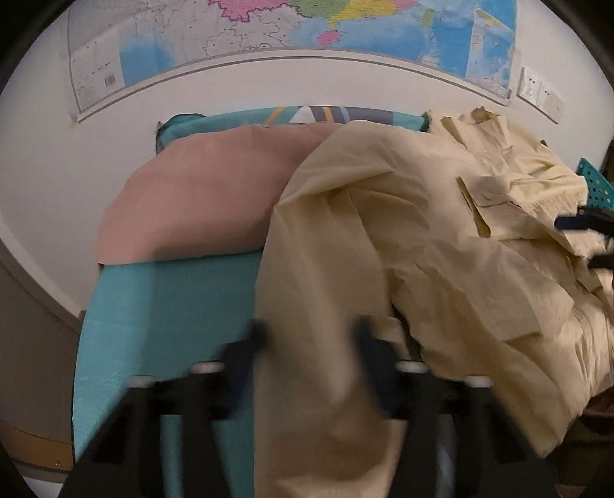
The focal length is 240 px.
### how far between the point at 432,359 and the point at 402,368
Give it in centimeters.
About 7.3 centimetres

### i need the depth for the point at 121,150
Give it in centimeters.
About 31.4 centimetres

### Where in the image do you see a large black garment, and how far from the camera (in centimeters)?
No large black garment visible

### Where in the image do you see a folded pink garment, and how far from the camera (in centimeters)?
200,199, 18.3 centimetres

